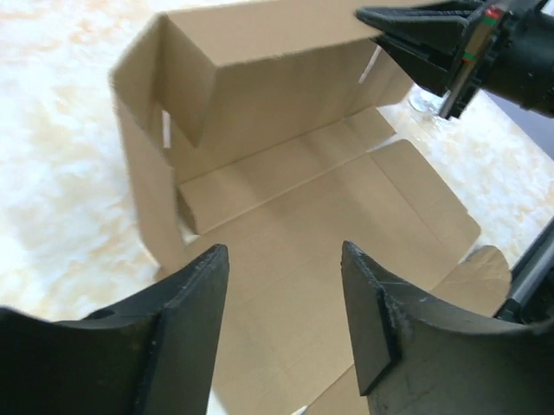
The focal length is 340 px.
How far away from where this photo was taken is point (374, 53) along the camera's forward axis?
0.368 meters

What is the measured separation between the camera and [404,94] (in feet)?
1.686

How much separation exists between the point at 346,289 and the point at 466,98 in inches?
7.55

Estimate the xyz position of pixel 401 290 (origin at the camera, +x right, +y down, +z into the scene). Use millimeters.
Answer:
(32, 22, 91)

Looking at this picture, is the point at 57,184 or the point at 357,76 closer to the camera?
the point at 57,184

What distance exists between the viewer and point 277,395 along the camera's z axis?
28.4cm

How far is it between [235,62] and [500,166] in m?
0.513

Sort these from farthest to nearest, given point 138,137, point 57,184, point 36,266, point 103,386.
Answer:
point 57,184 → point 36,266 → point 138,137 → point 103,386

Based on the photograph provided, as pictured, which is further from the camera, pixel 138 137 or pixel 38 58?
pixel 38 58

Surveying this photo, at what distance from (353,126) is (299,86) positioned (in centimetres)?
16.0

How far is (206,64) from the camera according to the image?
0.184 metres

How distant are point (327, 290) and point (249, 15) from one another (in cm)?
25.2

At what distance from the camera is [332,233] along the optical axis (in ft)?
1.232

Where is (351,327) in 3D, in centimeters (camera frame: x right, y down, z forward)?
(2.6, 4.4, 12.5)

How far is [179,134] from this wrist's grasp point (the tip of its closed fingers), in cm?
18.0

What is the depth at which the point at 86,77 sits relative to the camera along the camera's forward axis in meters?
0.373

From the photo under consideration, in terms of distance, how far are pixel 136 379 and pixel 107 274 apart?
10.16 inches

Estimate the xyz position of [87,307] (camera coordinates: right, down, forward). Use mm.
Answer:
(-157, 81, 272)

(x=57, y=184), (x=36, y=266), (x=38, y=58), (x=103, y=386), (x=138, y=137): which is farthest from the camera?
(x=38, y=58)

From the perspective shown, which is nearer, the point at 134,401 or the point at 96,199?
the point at 134,401

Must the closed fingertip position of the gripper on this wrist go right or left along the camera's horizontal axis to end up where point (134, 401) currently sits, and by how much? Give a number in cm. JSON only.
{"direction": "left", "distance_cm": 3.0}

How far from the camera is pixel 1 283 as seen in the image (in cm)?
26.2

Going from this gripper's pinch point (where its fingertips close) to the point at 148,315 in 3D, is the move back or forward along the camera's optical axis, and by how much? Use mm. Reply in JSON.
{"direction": "back", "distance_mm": 78}

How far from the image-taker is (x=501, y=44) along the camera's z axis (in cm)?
21.3

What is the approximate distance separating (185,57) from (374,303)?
6.93 inches

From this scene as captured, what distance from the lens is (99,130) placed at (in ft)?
1.142

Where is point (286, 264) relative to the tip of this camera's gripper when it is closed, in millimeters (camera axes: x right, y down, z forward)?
(5, 37, 193)
